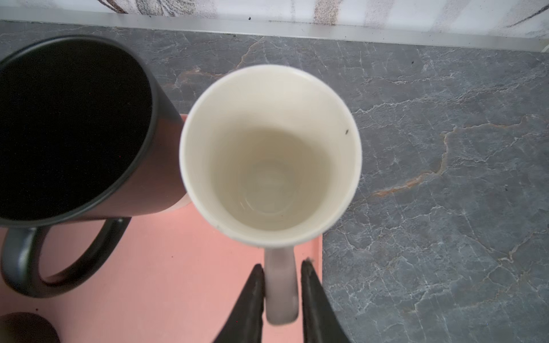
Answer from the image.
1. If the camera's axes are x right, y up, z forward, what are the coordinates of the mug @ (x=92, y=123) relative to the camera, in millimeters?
(-130, 27, 133)
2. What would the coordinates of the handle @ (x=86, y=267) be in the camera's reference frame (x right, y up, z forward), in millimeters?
(-117, -57, 116)
